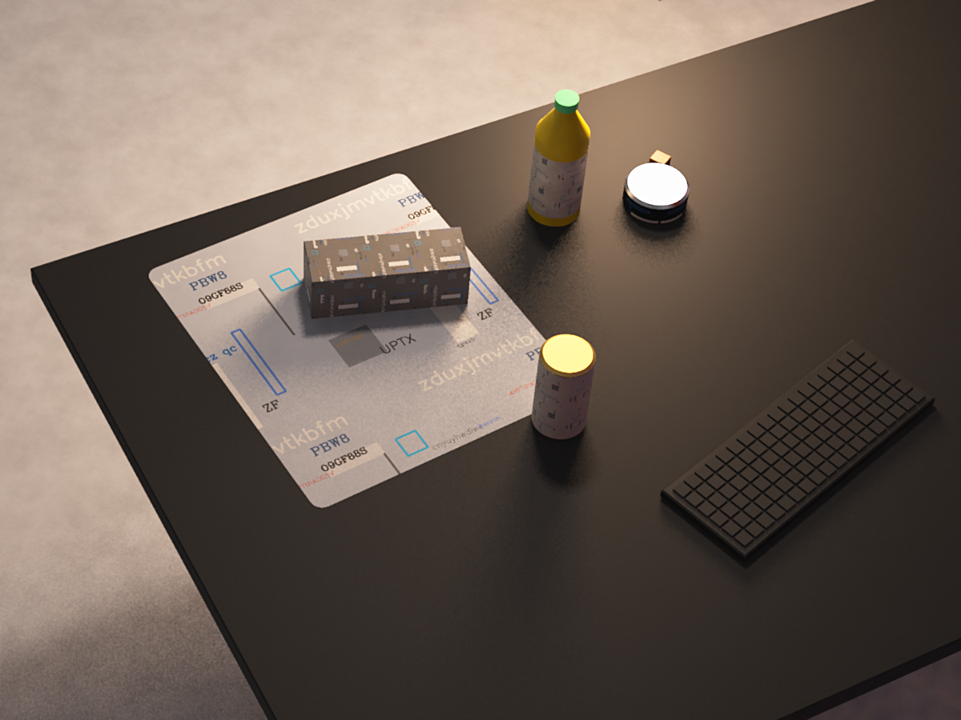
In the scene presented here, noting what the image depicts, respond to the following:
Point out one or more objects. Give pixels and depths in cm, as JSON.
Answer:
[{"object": "can", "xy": [655, 194], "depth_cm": 292.5}, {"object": "bottle", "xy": [559, 163], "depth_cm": 283.8}]

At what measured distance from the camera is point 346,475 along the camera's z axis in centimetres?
263.1

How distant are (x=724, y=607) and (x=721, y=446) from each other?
0.225 meters

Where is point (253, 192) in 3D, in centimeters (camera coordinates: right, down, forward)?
(-38.1, -28.1, 377.9)

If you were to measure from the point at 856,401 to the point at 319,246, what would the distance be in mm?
684

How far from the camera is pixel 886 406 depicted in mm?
2733

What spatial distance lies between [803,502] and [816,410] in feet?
0.474

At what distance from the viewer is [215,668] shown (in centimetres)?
315.5

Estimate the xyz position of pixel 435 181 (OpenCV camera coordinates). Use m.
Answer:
(-0.060, -0.235, 2.965)

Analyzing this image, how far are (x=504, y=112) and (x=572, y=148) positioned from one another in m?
1.141

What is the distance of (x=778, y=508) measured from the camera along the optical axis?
2618 mm

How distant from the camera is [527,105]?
3.965 meters

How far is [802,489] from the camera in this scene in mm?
2640

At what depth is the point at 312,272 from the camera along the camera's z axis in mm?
2750

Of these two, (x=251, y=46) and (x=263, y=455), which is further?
(x=251, y=46)

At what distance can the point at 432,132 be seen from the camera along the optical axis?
12.808ft

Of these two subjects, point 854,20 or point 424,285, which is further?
point 854,20

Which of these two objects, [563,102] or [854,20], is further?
[854,20]
